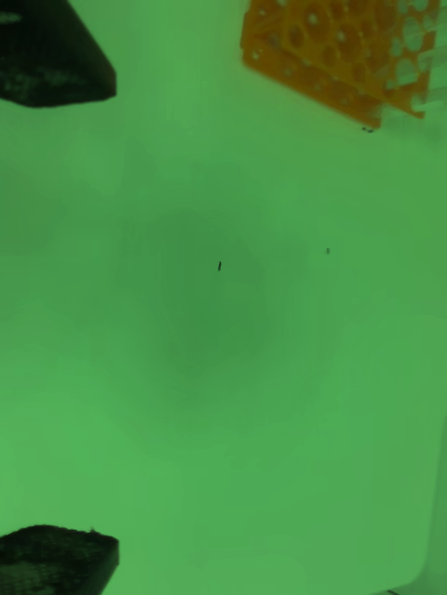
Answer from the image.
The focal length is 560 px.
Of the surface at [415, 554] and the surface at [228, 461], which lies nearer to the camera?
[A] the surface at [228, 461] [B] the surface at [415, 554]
A
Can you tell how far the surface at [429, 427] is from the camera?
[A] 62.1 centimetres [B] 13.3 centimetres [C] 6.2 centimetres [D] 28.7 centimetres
A
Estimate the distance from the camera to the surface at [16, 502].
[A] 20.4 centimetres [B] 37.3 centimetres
B
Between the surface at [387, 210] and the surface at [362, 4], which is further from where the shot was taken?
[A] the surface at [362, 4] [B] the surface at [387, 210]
B
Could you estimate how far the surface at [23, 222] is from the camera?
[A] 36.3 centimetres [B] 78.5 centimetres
A
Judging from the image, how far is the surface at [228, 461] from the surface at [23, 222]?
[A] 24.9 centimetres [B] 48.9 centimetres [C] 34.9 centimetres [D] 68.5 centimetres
A
